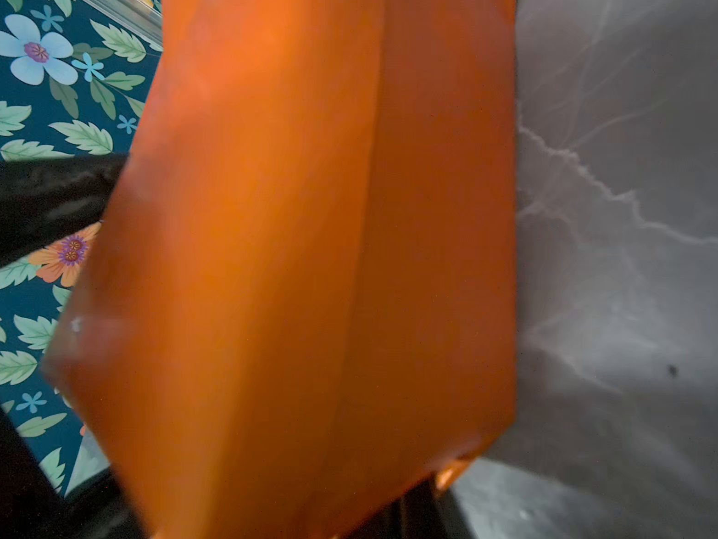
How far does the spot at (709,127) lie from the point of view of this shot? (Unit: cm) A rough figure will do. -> 6
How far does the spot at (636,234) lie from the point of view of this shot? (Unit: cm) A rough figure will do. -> 6
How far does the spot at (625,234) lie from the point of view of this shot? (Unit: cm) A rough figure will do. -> 7
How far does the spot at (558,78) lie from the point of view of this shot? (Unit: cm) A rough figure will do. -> 9
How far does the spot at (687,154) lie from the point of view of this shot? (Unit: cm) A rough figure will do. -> 6
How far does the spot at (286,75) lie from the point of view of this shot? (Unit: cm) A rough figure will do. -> 5
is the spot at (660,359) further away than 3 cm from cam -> Yep
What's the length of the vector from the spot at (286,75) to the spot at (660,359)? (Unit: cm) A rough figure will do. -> 9
